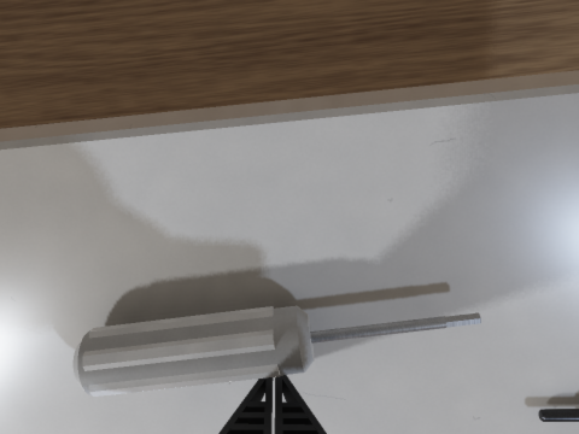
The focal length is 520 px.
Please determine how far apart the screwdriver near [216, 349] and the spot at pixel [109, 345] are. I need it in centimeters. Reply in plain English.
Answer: Close to 3.3 centimeters.
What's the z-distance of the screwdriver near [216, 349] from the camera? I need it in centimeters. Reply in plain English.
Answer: 14.9 centimeters.
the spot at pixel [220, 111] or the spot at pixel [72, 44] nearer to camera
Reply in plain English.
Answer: the spot at pixel [220, 111]
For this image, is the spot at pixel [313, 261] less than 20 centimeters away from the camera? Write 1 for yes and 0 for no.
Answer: 1
